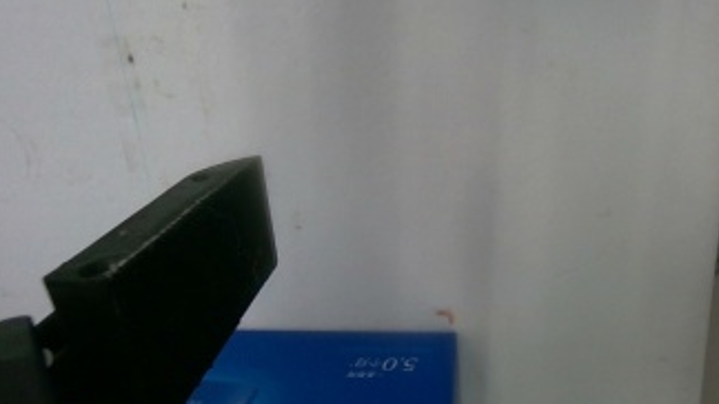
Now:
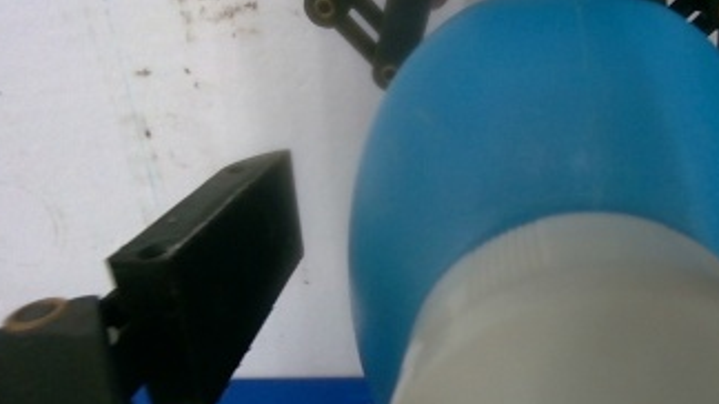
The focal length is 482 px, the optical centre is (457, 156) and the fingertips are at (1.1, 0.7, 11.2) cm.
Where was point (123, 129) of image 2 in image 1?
[103, 53]
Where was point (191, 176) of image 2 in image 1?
[178, 106]
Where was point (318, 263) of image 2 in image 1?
[313, 207]
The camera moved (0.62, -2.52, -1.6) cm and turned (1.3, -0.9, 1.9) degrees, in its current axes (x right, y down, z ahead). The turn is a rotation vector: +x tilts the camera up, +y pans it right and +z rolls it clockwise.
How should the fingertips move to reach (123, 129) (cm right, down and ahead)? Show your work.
Match in image 1: (103, 53)
Lens distortion: small
With the camera's turn undone = (103, 53) rotated by (-1.3, 0.9, -1.9) degrees = (113, 77)
Parallax in y = 77 - 129 = -52 px
Pixels from centre = 77 - 156 = -79 px
Depth = (focal length × move down - pixels from centre × move ahead) / parallax = (482 × (-2.52) - (-79) × (-1.6)) / (-52) = (-1214.64 - 126.4) / (-52) = -1341.04 / (-52) = 25.8 cm
Right of the camera ≈ -18.1 cm
Down from the camera ≈ -1.5 cm
From the fingertips = (right, down, depth) - fingertips = (-18.1, -1.5, 25.8) - (1.1, 0.7, 11.2) = (-19.2, -2.2, 14.6) cm
If I closed now, would that point be between the fingertips? no
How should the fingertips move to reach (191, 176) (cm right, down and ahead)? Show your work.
Match in image 1: (178, 106)
Lens distortion: small
With the camera's turn undone = (178, 106) rotated by (-1.3, 0.9, -1.9) degrees = (187, 126)
Parallax in y = 126 - 176 = -50 px
Pixels from centre = 126 - 156 = -30 px
Depth = (focal length × move down - pixels from centre × move ahead) / parallax = (482 × (-2.52) - (-30) × (-1.6)) / (-50) = (-1214.64 - 48) / (-50) = -1262.64 / (-50) = 25.3 cm
Right of the camera = (x - centre x) × depth / focal length = (191 - 457) × 25.3 / 482 = -14.0 cm
Down from the camera = (y - centre y) × depth / focal length = (176 - 156) × 25.3 / 482 = 1.0 cm
From the fingertips = (right, down, depth) - fingertips = (-14.0, 1.0, 25.3) - (1.1, 0.7, 11.2) = (-15.1, 0.3, 14.1) cm
If I closed now, would that point be between the fingertips? no
